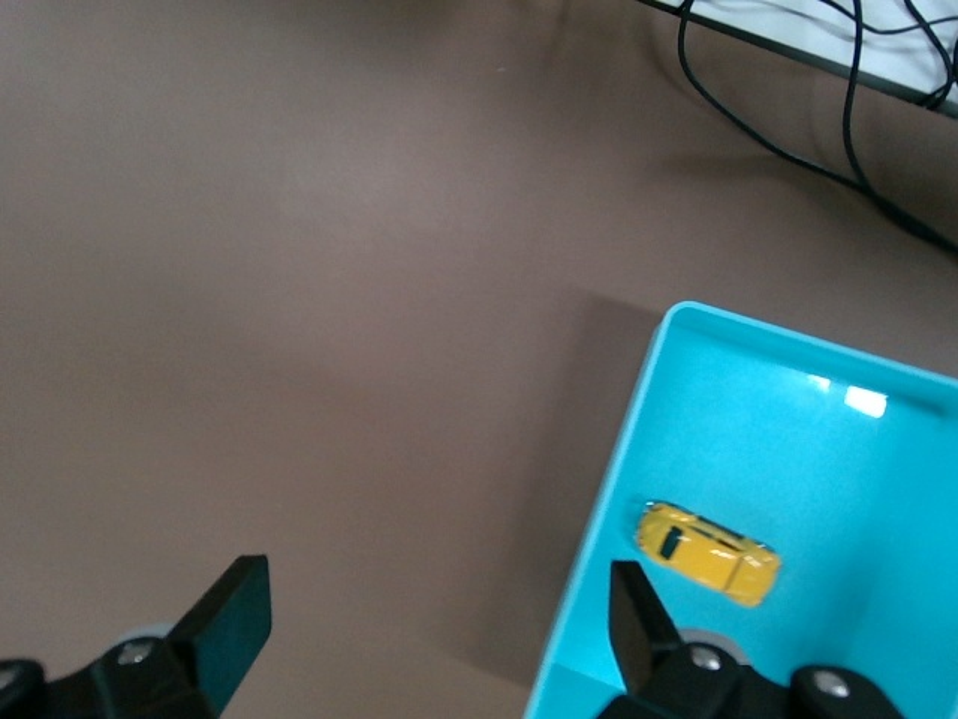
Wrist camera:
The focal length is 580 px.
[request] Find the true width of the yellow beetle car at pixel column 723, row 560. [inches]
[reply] approx. 1.7 inches
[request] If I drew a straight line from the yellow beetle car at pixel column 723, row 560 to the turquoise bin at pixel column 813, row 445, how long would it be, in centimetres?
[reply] approx. 11.3 centimetres
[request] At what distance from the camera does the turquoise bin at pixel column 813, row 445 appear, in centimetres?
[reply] approx. 44.1 centimetres
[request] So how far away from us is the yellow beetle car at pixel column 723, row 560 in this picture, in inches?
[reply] approx. 16.8 inches
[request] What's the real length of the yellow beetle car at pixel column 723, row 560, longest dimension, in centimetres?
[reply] approx. 10.4 centimetres
